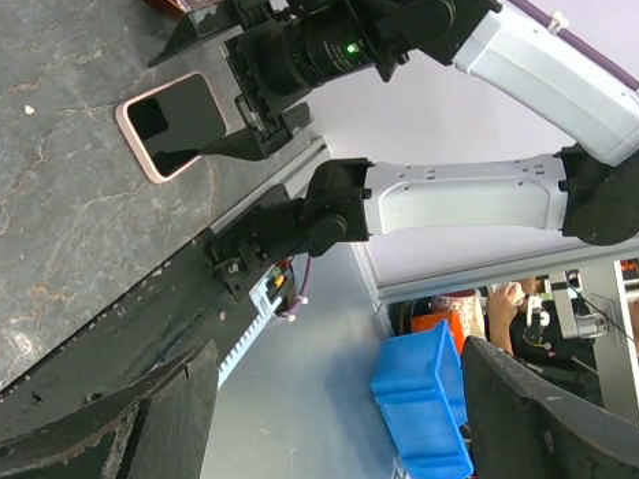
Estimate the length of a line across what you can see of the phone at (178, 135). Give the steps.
Actual size ≈ 7.4 cm
Endpoints: (156, 88), (191, 162)
Size in the image = sqrt((191 - 156)^2 + (162 - 88)^2) = 82 px
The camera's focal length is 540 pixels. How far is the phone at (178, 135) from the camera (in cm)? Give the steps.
Distance = focal length * actual size / size in the image = 540 * 7.4 / 82 = 48.7 cm
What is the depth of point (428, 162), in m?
0.846
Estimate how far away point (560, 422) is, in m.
0.084
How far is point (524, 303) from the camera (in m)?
1.458
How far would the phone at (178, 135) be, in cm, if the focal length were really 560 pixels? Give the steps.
Distance = focal length * actual size / size in the image = 560 * 7.4 / 82 = 50.5 cm
